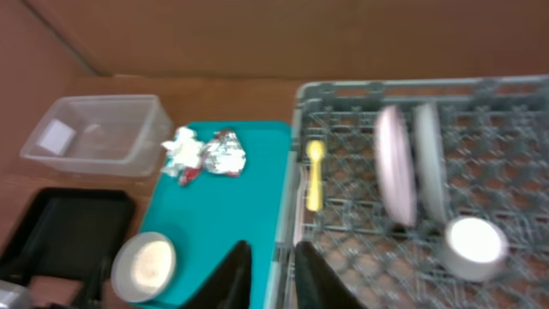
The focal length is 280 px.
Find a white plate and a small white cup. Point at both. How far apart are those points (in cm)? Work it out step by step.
White plate: pixel (431, 171), depth ≈ 34.5 cm
Small white cup: pixel (475, 245), depth ≈ 34.4 cm
Difference in the image plane ≈ 10.9 cm
Depth difference = 34.5 − 34.4 = 0.1 cm
Straight-line distance = √(difference in the image plane² + depth difference²) = √(10.9² + 0.1²) = 10.9 cm
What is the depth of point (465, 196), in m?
0.47
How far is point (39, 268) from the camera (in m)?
0.60
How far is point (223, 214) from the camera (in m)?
0.57
